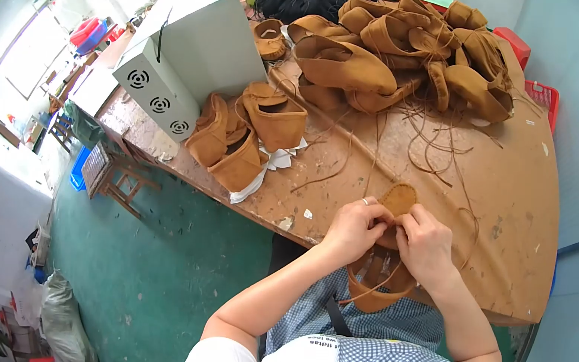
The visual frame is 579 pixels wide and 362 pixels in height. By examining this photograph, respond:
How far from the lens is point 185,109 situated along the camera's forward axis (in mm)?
500

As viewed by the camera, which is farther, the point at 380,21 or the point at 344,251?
the point at 380,21

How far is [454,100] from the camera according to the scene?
1.420 ft

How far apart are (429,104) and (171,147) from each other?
685mm

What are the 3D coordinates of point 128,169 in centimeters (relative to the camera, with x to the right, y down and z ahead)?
(-110.4, -7.6, 128.6)

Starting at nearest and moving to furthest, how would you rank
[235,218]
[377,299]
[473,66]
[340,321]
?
[377,299]
[340,321]
[473,66]
[235,218]

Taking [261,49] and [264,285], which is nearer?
[264,285]

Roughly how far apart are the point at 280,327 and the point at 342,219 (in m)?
0.301

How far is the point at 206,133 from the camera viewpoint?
42.7 cm

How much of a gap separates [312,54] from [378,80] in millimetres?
169

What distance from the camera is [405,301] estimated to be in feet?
1.366

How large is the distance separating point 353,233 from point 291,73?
1.559 ft

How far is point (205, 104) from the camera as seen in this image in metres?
0.568

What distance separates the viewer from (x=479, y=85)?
1.164 feet

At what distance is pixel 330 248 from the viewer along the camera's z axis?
308 millimetres

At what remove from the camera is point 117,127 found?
0.680 meters

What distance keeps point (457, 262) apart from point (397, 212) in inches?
6.39

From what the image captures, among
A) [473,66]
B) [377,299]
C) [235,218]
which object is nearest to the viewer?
[377,299]

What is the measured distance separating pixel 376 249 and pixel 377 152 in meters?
0.198

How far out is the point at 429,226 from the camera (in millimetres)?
267

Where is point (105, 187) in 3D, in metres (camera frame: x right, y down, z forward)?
(-1.061, 0.039, 1.004)

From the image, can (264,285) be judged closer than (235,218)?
Yes

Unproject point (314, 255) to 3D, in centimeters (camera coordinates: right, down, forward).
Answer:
(3.5, 10.6, 31.6)
